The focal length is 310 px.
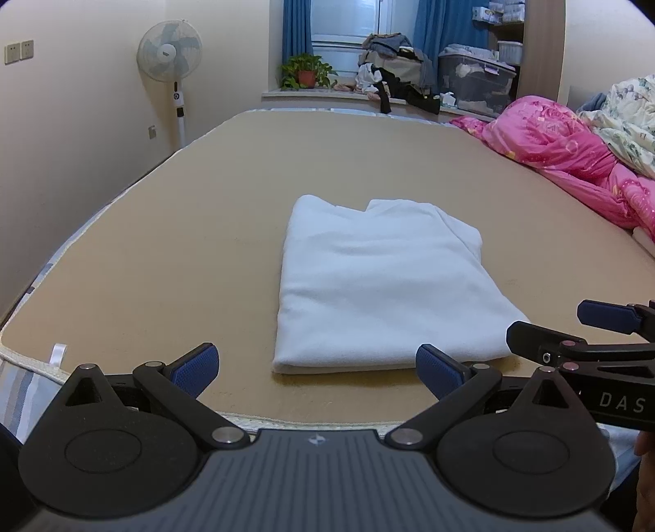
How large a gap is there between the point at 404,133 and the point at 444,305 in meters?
1.058

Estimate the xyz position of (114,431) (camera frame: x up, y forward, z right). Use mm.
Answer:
(-37, 53, -48)

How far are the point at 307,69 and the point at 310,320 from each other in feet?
7.864

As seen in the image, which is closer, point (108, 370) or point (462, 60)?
point (108, 370)

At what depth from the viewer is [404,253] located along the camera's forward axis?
1.109 ft

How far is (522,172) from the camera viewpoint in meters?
0.905

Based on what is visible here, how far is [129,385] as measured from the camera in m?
0.080

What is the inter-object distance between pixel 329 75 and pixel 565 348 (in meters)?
2.619

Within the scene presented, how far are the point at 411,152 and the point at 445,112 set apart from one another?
1.363 meters

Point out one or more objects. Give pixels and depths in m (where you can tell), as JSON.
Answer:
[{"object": "folded white fleece garment", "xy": [380, 282], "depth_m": 0.309}, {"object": "pink quilted duvet", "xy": [573, 151]}, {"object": "tan bed cover", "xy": [163, 245], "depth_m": 0.436}]

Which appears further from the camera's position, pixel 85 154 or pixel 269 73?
pixel 269 73

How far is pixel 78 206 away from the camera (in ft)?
4.117

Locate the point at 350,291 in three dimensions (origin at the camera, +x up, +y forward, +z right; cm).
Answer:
(-1.6, 30.5, 3.1)

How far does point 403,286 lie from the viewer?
1.002 feet

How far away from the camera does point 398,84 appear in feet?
6.054

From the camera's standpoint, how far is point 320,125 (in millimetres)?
1115

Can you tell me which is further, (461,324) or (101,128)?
(101,128)

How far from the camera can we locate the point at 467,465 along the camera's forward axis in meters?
0.048
